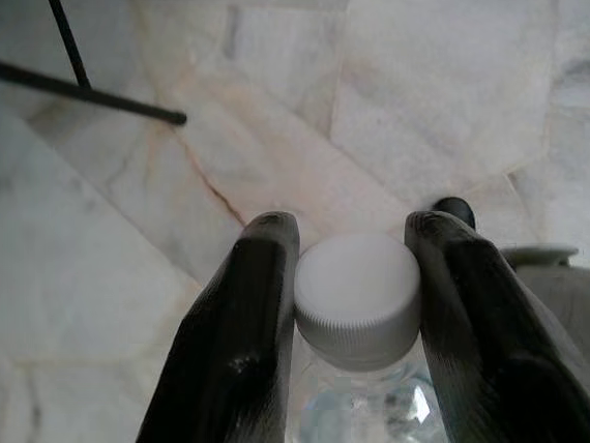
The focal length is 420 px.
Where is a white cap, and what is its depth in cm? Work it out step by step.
Pixel: (357, 293)
Opposite edges: (358, 233), (358, 372)
Apparent span = 372 - 233 = 139 px
Real span ≈ 3.0 cm
Depth = focal length × real span / apparent span = 420 × 3.0 / 139 = 9.1 cm
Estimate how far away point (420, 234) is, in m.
0.092
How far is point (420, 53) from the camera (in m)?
0.658
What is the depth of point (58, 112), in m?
0.820
